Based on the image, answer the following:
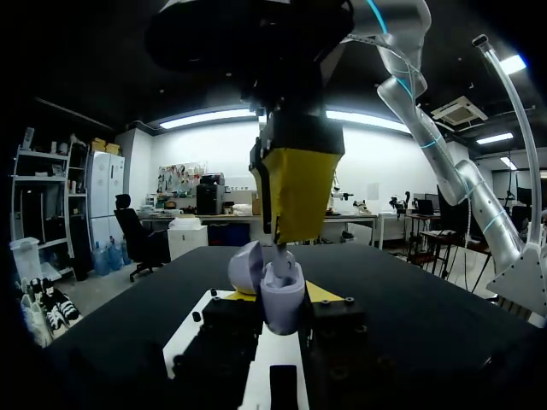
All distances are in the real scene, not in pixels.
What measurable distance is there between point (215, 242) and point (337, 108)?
3.241 m

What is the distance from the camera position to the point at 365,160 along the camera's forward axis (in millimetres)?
3118

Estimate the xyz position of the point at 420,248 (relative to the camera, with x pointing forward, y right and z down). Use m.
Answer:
(2.649, 2.526, 0.621)

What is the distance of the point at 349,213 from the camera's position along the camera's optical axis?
243.9cm

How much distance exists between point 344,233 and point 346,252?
258.7 cm

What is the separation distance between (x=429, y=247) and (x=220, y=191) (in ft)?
12.235

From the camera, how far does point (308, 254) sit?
23.06 inches

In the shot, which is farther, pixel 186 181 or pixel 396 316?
pixel 186 181

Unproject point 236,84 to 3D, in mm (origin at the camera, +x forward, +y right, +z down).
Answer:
(2518, -888, -2325)

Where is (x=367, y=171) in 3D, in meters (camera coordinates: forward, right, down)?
(3.116, 1.538, -0.833)

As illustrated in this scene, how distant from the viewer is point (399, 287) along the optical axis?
0.972ft

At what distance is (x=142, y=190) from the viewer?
276.8 centimetres

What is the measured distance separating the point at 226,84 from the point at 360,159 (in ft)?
9.340

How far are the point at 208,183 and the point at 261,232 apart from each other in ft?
3.949

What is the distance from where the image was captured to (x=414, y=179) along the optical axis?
10.319ft

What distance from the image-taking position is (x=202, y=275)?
0.383 m

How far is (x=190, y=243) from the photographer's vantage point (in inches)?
76.49

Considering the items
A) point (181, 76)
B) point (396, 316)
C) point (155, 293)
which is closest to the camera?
point (396, 316)

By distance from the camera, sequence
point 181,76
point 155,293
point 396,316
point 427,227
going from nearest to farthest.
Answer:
point 396,316, point 155,293, point 181,76, point 427,227

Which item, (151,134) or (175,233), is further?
(151,134)

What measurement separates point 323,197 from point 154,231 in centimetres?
398.0

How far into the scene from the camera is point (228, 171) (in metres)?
3.034

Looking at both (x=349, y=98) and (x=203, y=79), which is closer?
(x=203, y=79)
